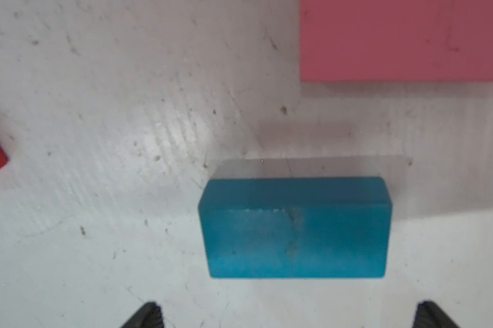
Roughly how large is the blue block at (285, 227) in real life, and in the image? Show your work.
Physical span ≈ 5.9 cm
Edges: (202, 227), (389, 227)
Span in pixels = 389 - 202 = 187 px
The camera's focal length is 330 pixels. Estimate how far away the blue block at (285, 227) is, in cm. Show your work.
Distance = focal length · physical span / span in pixels = 330 · 5.9 / 187 = 10.4 cm
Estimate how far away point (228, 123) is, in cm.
10.7
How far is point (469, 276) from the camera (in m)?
0.13
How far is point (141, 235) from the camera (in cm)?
12.7
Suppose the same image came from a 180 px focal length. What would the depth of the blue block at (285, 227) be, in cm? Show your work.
Distance = focal length · physical span / span in pixels = 180 · 5.9 / 187 = 5.7 cm
